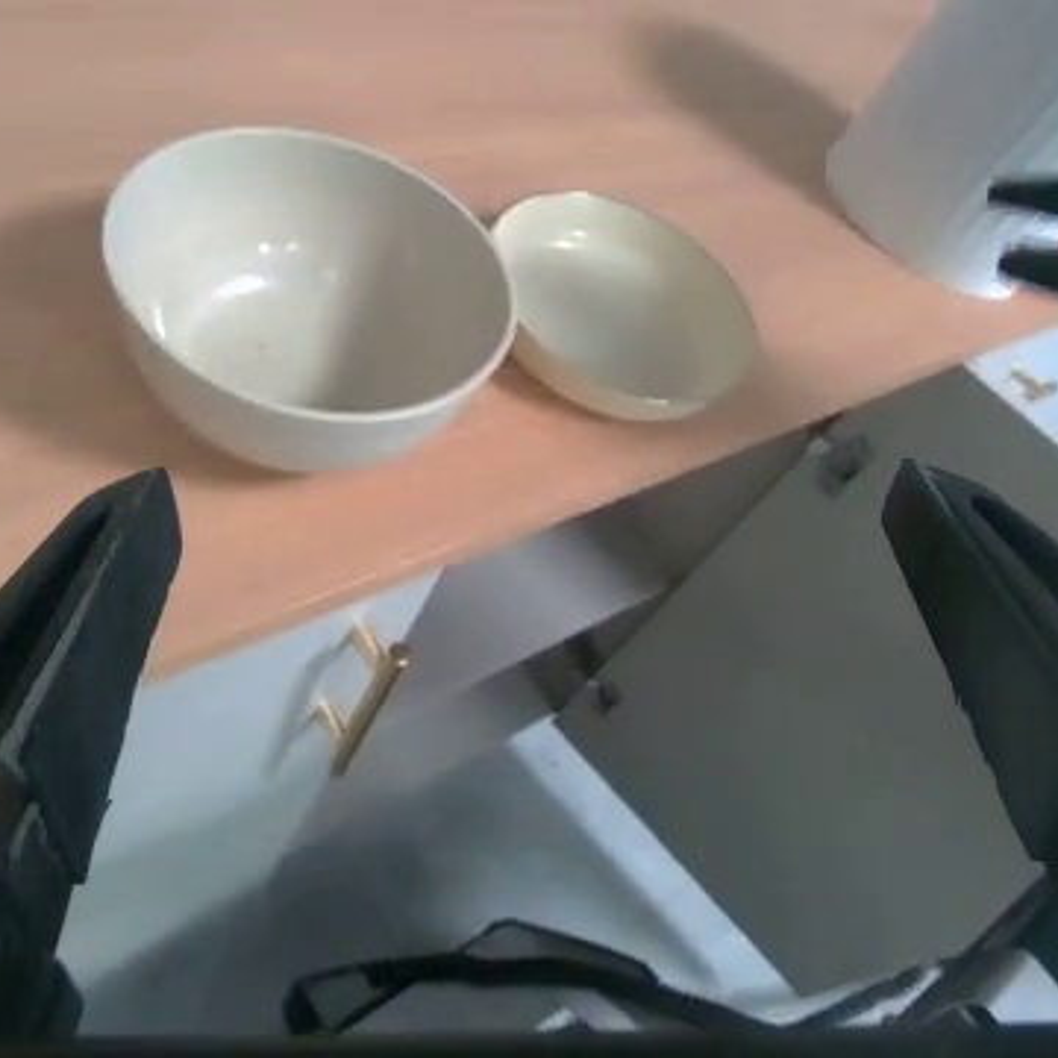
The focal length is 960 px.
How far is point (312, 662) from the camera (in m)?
0.419
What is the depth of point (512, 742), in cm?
115.7
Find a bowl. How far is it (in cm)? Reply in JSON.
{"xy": [310, 283], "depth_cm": 39.9}
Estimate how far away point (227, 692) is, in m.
0.383
